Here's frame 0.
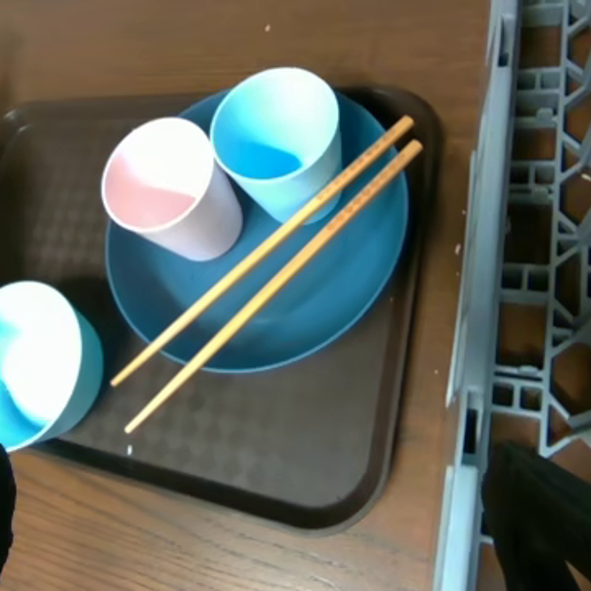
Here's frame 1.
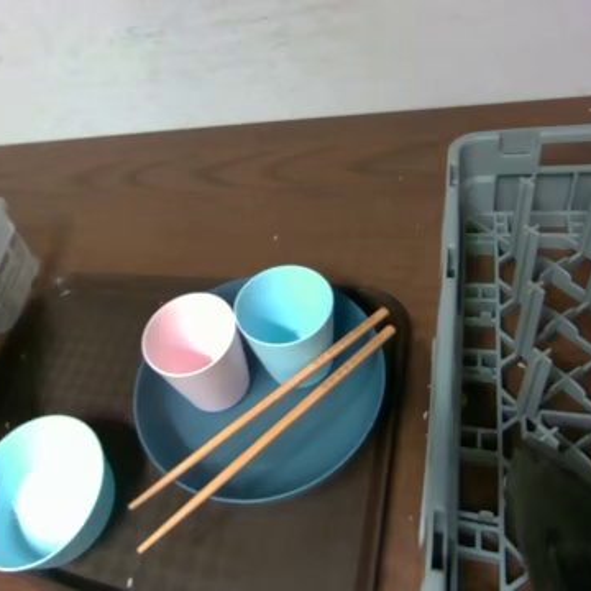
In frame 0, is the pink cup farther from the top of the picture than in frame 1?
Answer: no
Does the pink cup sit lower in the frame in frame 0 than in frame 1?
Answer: no
